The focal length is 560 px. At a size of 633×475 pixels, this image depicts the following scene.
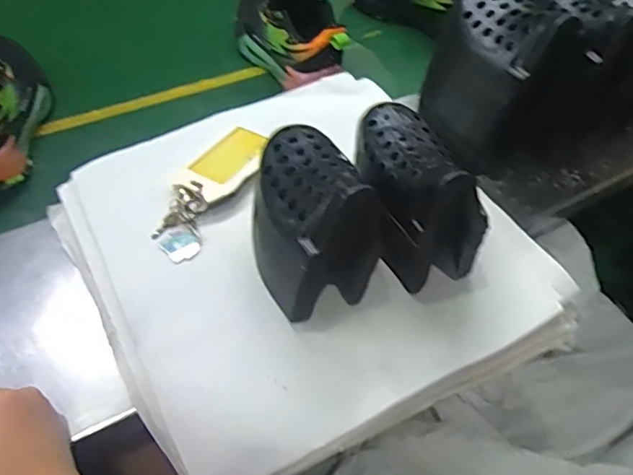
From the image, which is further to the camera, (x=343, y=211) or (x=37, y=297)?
(x=37, y=297)

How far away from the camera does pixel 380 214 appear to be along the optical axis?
0.422 m

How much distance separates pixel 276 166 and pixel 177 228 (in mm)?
128

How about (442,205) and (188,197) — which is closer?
(442,205)

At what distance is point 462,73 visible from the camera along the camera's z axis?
1.975ft

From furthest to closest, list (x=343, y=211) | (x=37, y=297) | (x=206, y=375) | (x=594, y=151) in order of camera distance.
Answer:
(x=594, y=151) > (x=37, y=297) > (x=206, y=375) > (x=343, y=211)

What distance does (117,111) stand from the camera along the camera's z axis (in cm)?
70.7

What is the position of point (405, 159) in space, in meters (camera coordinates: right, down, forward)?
(0.072, -0.063, 0.456)

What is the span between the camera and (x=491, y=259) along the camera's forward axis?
54.3 cm

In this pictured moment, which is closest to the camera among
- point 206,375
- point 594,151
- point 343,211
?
point 343,211

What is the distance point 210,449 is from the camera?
0.440 metres

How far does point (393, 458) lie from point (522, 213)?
316 millimetres

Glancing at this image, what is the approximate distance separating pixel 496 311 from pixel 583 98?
0.890ft

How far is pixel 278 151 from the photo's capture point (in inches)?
18.96

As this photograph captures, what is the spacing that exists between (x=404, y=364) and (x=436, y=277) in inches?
3.90

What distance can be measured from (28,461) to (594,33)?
609 mm

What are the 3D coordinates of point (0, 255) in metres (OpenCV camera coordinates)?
(-0.300, 0.017, 0.532)

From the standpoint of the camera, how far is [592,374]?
0.823 m

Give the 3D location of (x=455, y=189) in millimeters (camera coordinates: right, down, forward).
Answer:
(105, -36, 422)

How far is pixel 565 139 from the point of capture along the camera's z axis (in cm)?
66.8

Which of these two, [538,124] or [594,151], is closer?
[538,124]

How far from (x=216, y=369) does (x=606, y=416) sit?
0.608m

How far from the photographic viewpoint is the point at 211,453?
43.8 centimetres
